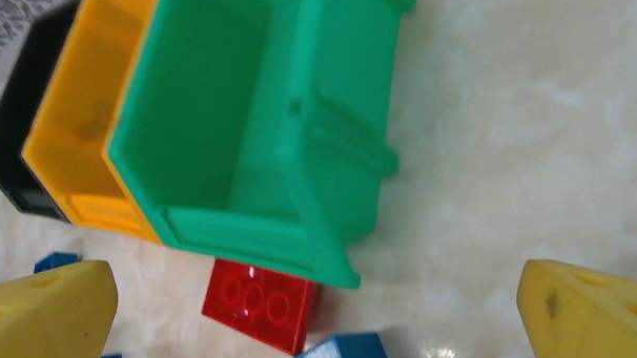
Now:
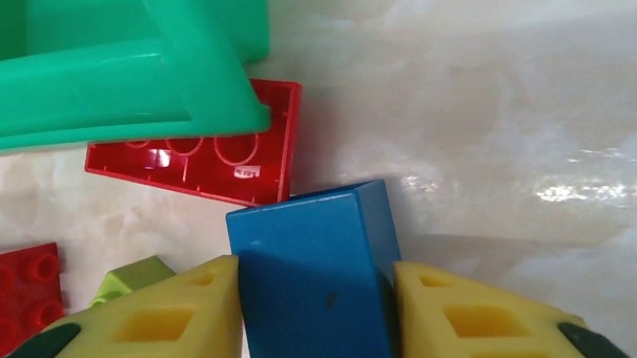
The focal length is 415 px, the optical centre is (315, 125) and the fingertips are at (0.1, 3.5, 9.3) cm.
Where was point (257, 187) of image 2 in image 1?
[289, 339]
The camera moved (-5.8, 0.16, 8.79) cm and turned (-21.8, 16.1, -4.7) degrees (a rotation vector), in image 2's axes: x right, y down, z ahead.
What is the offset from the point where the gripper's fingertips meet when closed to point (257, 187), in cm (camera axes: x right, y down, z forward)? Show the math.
Match in image 1: (289, 339)
Lens distortion: small
Corrected for the turn = (289, 339) rotated by (21.8, -16.1, 4.7) degrees = (164, 164)
Shift in x = 164 − 257 = -93 px
Pixels from centre = 164 − 315 = -151 px
Depth = (focal length × move right − pixels from centre × move ahead) ÷ shift = (415 × (-5.8) − (-151) × 8.79) ÷ (-93) = (-2407 − (-1327.29)) ÷ (-93) = -1079.71 ÷ (-93) = 11.6 cm
Right of the camera = (x − centre x) × depth ÷ focal length = (257 − 315) × 11.6 ÷ 415 = -1.6 cm
Down from the camera = (y − centre y) × depth ÷ focal length = (187 − 125) × 11.6 ÷ 415 = 1.7 cm
Offset = (right, down, depth) − fingertips = (-1.6, 1.7, 11.6) − (0.1, 3.5, 9.3) = (-1.7, -1.8, 2.3) cm
Would closing now pinch that exact spot? no
